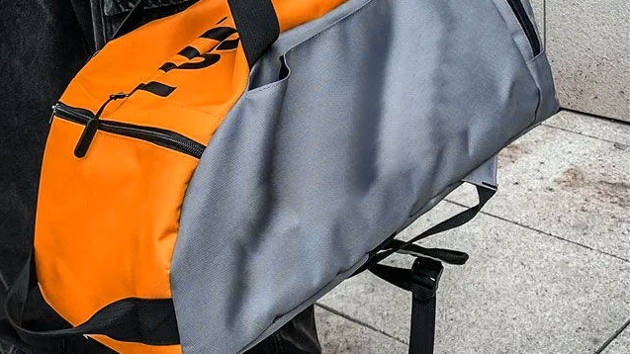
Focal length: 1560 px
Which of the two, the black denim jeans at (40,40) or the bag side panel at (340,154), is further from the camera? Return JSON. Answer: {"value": "black denim jeans"}
